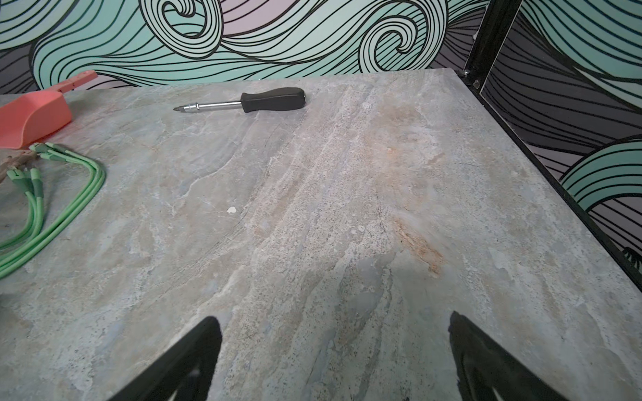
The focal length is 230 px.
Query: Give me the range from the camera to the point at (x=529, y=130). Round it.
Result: Looks like 31 centimeters.
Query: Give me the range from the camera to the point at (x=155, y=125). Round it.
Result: Looks like 32 centimeters.
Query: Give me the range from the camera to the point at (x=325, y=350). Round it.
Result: Looks like 15 centimeters.
